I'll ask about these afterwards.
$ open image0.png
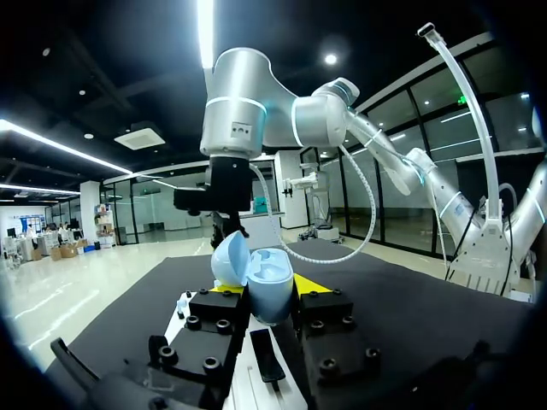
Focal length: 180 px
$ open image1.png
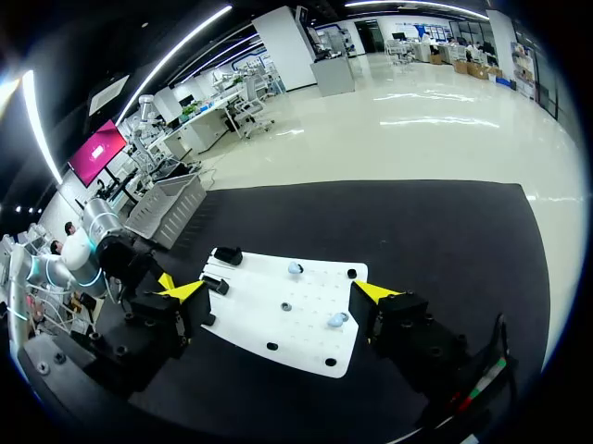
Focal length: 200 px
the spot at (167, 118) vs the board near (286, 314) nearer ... The board near (286, 314).
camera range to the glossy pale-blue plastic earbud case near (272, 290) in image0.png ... 0.3 feet.
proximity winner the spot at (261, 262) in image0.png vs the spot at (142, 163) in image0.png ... The spot at (261, 262) in image0.png.
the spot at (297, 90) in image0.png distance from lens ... 8.1 feet.
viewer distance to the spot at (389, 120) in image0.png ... 6.2 feet.
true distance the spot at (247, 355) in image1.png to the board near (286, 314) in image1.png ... 0.3 feet.
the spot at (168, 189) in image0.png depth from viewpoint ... 14.7 feet.
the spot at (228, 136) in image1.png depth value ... 12.2 feet.
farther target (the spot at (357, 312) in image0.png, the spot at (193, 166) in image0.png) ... The spot at (193, 166) in image0.png.
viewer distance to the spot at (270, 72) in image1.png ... 14.2 feet.
